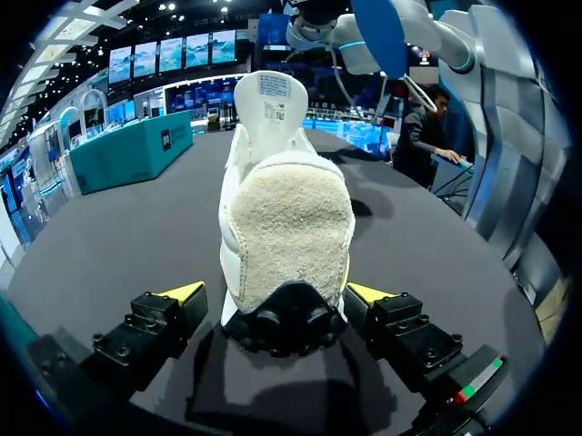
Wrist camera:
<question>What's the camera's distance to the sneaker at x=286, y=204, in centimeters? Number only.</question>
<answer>6.0</answer>
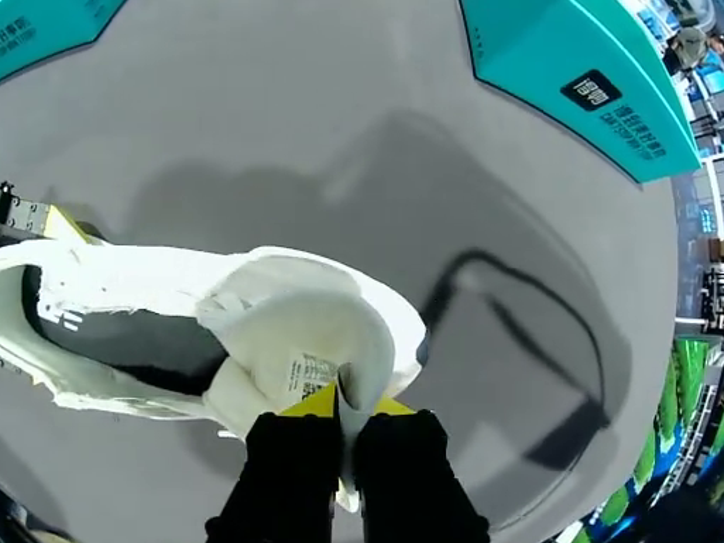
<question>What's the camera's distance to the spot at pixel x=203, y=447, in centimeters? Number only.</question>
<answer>17.3</answer>
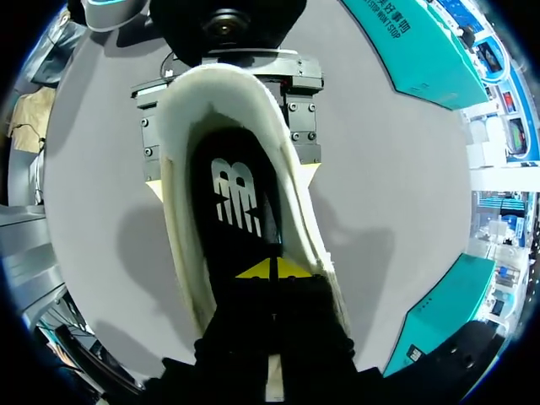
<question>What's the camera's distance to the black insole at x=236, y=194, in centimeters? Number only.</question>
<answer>12.3</answer>
